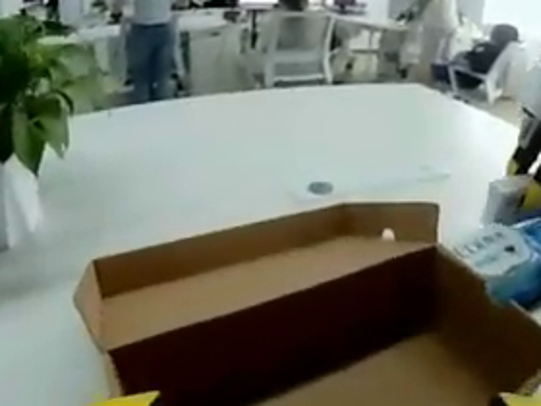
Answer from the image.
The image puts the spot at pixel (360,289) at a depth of 32.2 centimetres.
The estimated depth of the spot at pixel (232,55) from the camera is 300.5 centimetres.
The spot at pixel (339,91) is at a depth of 114.5 centimetres.
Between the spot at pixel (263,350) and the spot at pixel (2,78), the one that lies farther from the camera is the spot at pixel (2,78).
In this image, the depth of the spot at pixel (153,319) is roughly 30.1 centimetres.
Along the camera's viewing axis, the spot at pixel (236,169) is 67.9 centimetres out.
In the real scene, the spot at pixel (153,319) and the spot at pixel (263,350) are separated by 8.9 centimetres, point to point.
